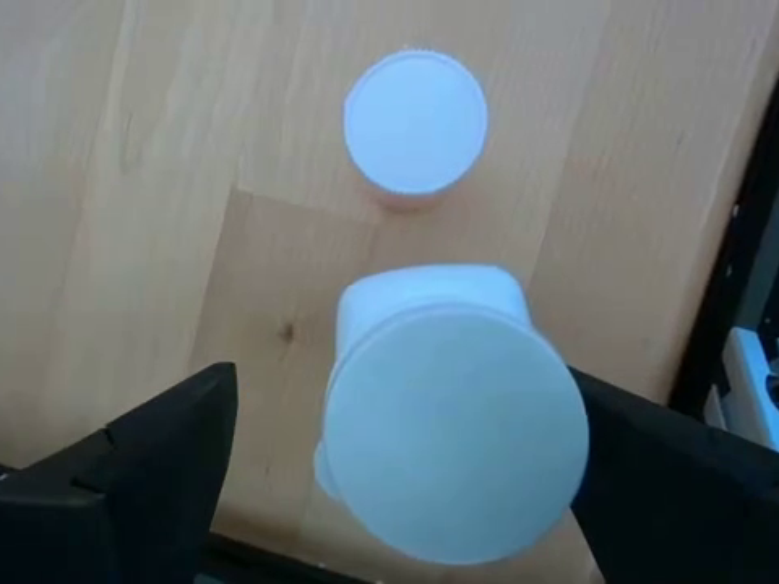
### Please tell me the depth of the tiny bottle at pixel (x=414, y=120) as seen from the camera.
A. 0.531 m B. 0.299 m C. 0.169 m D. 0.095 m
D

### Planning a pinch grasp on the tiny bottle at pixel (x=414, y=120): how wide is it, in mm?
26 mm

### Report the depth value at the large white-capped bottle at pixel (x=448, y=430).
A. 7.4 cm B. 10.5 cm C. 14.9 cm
A

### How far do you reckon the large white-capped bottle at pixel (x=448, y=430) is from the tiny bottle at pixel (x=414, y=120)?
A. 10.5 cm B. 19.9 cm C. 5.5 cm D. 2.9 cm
C

